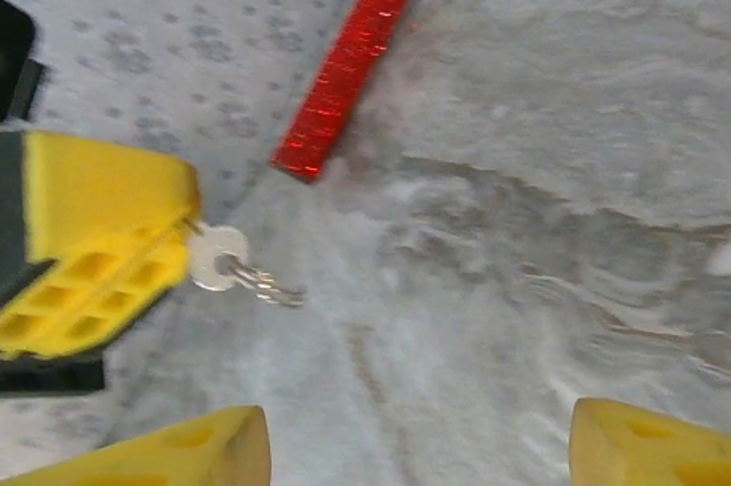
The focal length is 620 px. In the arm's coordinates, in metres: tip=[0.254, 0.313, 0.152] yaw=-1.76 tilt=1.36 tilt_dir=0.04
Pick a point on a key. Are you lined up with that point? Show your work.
Key: at (218, 258)
Spot straight below the gripper: below the picture
Gap right in the picture ≈ -0.051 m
Gap up in the picture ≈ 0.057 m
Picture right, in the arm's axes = (cos(yaw), sin(yaw)) = (cos(-1.76), sin(-1.76)) = (-0.188, -0.982)
Picture up, in the arm's axes = (-sin(yaw), cos(yaw)) = (0.982, -0.188)
Move = gap right × picture right + gap up × picture up = -0.051 × (-0.188, -0.982) + 0.057 × (0.982, -0.188) = (0.066, 0.039) m
Target = tip + move = (0.254, 0.313) + (0.066, 0.039) = (0.320, 0.352) m
Length of the move = √(0.066² + 0.039²) = 0.077 m
Lined up (within 0.02 m)? 0.077 ≥ 0.02, so no
